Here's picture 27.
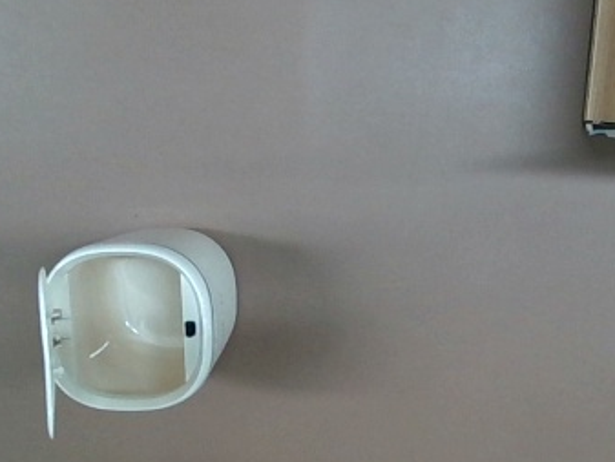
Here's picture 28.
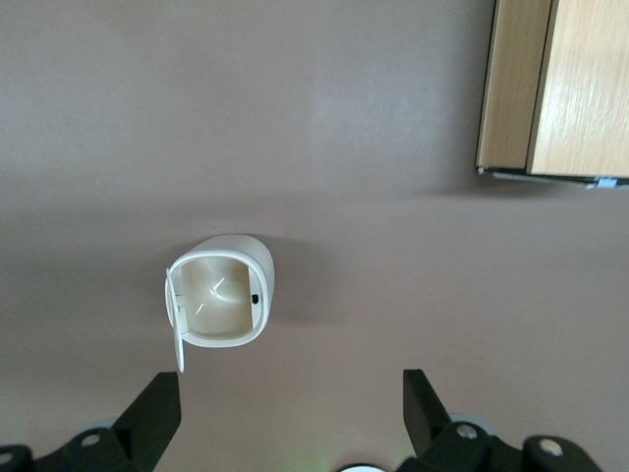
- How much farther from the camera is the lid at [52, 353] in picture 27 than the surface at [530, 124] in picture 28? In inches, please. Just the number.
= 4.6
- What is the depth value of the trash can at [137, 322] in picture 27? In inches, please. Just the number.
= 24.9
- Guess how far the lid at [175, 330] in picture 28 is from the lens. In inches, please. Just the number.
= 19.1
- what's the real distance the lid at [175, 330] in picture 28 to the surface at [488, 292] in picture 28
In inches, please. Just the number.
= 19.1
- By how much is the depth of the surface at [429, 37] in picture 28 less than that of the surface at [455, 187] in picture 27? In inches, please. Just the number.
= 3.7
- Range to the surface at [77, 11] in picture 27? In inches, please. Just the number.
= 25.4
